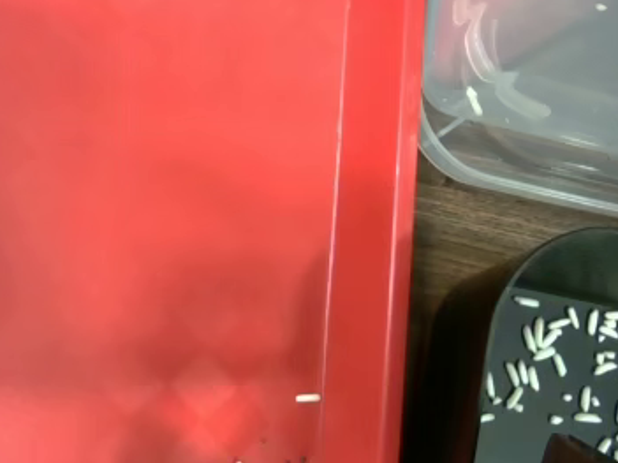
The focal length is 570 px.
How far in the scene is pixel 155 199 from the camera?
13.9 centimetres

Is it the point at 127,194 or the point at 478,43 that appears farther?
the point at 478,43

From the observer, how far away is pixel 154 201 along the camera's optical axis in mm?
139

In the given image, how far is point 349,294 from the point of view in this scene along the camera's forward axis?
0.463 ft

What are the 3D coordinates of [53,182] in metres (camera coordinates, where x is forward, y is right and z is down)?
(0.134, -0.062, -0.012)

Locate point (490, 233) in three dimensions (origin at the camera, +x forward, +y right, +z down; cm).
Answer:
(16.0, 4.9, 0.1)

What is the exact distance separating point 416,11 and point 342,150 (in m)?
0.038

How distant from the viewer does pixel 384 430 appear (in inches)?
5.05

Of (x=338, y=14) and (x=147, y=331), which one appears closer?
(x=147, y=331)

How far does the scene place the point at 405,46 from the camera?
142 mm

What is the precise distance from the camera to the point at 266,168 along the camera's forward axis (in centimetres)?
14.6

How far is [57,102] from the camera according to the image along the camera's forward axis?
13.6 centimetres

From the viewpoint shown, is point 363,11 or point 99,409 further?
point 363,11

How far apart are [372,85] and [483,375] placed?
7.6 centimetres

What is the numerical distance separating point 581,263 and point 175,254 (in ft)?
0.314

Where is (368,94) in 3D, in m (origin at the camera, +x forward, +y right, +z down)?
(0.147, 0.015, -0.035)

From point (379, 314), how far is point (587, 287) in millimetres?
60

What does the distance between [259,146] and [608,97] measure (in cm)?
10.1

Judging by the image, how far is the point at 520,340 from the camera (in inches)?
6.12

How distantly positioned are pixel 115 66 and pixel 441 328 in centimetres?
10.4

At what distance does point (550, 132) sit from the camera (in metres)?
0.163
